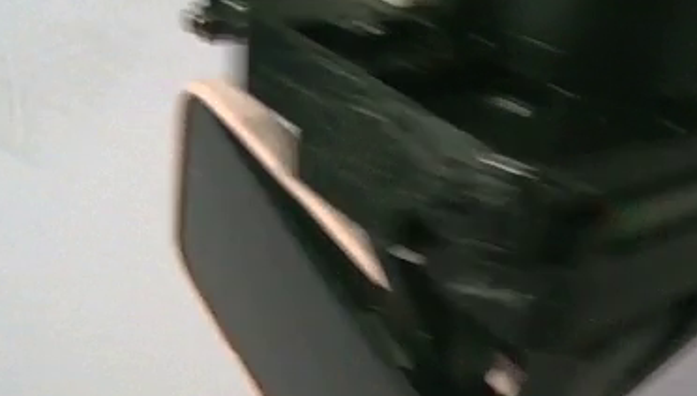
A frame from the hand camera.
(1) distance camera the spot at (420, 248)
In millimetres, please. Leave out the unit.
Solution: 107
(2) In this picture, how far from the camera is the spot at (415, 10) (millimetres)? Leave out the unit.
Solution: 142
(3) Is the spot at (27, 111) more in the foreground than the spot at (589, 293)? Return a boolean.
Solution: false
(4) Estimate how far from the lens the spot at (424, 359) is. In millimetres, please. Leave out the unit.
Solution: 165
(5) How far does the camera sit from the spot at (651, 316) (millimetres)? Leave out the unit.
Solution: 116
